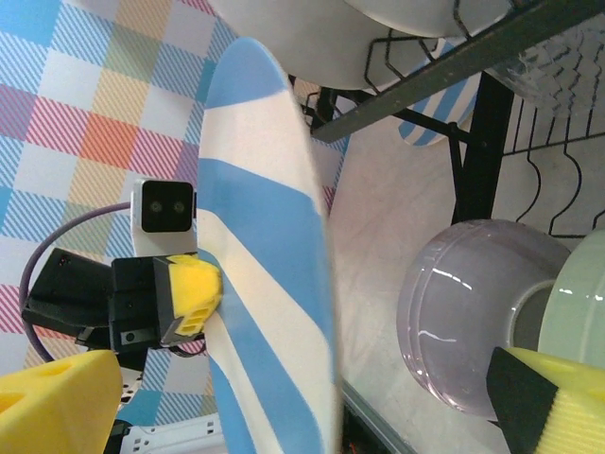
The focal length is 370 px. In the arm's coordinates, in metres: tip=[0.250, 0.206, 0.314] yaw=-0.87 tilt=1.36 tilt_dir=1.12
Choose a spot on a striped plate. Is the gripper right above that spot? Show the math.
Striped plate: pixel (261, 217)
Spot straight below the gripper: (313, 369)
Error right in the image ≈ -0.020 m
Error up in the image ≈ 0.060 m
Image right, in the arm's axes = (cos(yaw), sin(yaw)) = (cos(-0.87), sin(-0.87)) = (0.645, -0.764)
Image up, in the arm's axes = (-sin(yaw), cos(yaw)) = (0.764, 0.645)
Move = error right × image right + error up × image up = -0.020 × (0.645, -0.764) + 0.060 × (0.764, 0.645) = (0.033, 0.054) m
New position = tip + move = (0.250, 0.206) + (0.033, 0.054) = (0.283, 0.260) m
Length of the move = √(0.033² + 0.054²) = 0.063 m
Lined up (within 0.02 m)? 0.063 ≥ 0.02, so no
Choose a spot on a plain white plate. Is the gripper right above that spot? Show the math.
Plain white plate: pixel (318, 38)
Spot straight below the gripper: (313, 369)
Error right in the image ≈ 0.000 m
Error up in the image ≈ 0.182 m
Image right, in the arm's axes = (cos(yaw), sin(yaw)) = (cos(-0.87), sin(-0.87)) = (0.645, -0.764)
Image up, in the arm's axes = (-sin(yaw), cos(yaw)) = (0.764, 0.645)
Move = error right × image right + error up × image up = 0.000 × (0.645, -0.764) + 0.182 × (0.764, 0.645) = (0.139, 0.117) m
New position = tip + move = (0.250, 0.206) + (0.139, 0.117) = (0.389, 0.323) m
Length of the move = √(0.139² + 0.117²) = 0.182 m
Lined up (within 0.02 m)? 0.182 ≥ 0.02, so no
